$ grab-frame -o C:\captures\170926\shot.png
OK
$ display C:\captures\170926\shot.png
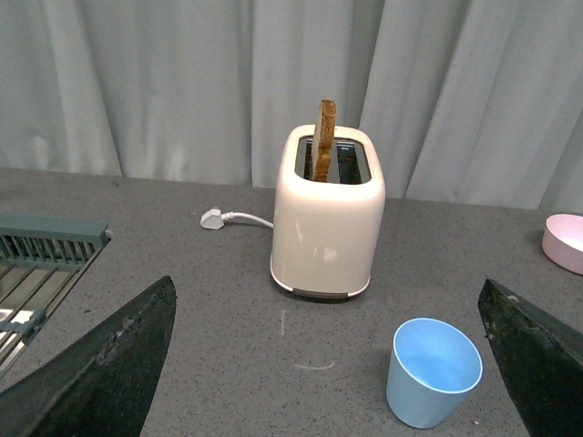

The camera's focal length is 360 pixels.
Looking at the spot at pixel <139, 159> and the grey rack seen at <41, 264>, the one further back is the spot at pixel <139, 159>.
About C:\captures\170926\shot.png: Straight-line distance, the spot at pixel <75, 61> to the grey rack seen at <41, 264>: 35.1 cm.
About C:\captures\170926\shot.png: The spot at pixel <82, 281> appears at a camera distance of 49.4 cm.
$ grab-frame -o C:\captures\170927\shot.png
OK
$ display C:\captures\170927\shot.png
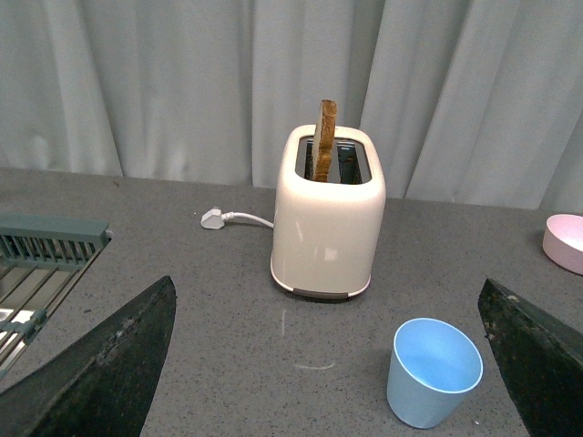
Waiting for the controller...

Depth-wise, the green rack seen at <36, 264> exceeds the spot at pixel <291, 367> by 18.7 cm.
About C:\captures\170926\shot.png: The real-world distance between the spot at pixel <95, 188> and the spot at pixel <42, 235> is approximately 16.5 cm.
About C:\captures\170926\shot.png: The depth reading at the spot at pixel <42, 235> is 57.4 cm.
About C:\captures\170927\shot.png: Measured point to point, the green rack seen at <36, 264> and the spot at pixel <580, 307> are 82.0 cm apart.
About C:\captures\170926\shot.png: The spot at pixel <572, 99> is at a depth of 59.8 cm.
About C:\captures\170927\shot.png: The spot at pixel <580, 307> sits 49.6 cm from the camera.
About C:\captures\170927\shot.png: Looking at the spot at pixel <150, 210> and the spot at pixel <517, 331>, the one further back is the spot at pixel <150, 210>.
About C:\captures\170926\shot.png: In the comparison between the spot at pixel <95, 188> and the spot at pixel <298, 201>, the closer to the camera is the spot at pixel <298, 201>.
